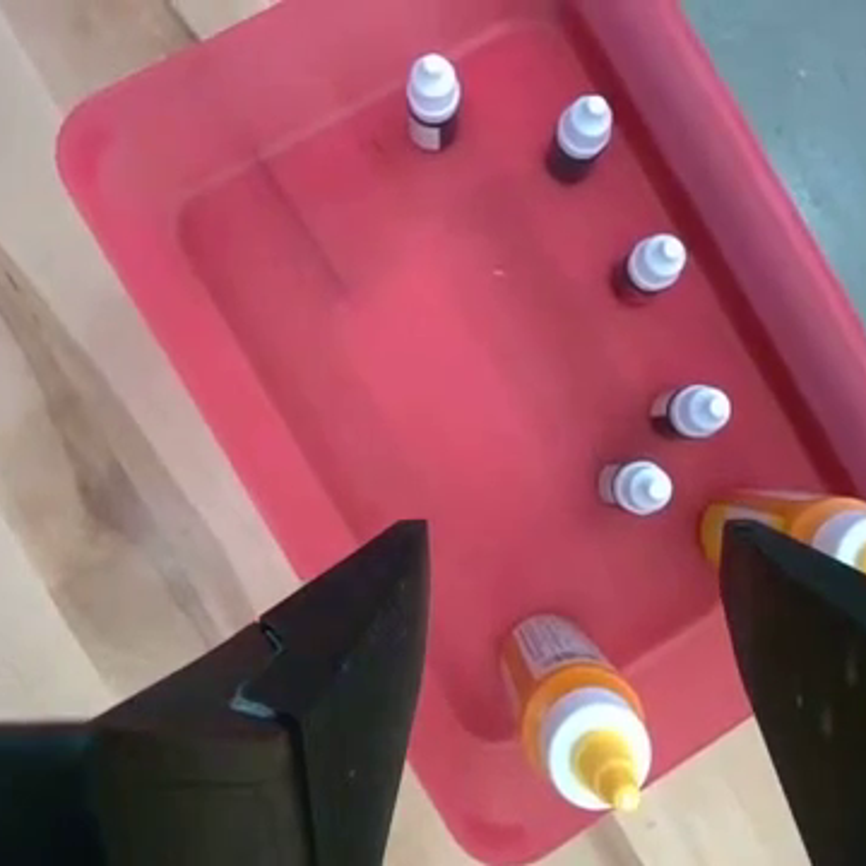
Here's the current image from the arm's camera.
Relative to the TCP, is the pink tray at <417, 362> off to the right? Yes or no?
No
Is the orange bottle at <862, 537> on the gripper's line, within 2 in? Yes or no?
No
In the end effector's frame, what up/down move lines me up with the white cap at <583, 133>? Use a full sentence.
For the arm to point straight at the white cap at <583, 133>, its up/down shift in the tool frame is 5.6 cm up.
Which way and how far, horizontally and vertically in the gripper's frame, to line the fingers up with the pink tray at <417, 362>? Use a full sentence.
To center the pink tray at <417, 362> on the tool axis, the gripper moves 4.9 cm to the left and 2.4 cm down.
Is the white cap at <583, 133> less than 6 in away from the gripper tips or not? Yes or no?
No
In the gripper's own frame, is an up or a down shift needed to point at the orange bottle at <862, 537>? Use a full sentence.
In gripper coordinates, pointing straight at the orange bottle at <862, 537> requires the gripper to move down.
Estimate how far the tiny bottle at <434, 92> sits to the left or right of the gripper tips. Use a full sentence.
The left/right displacement of the tiny bottle at <434, 92> relative to the tool tip is 3.8 cm to the left.
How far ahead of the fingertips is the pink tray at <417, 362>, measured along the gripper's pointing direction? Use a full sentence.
Counting only the direction the gripper points, the pink tray at <417, 362> is ahead of the jaw tips by 18.8 cm.
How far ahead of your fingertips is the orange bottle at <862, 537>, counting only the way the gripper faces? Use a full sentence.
The remaining forward travel before the fingers are even with the orange bottle at <862, 537> is 9.0 cm.
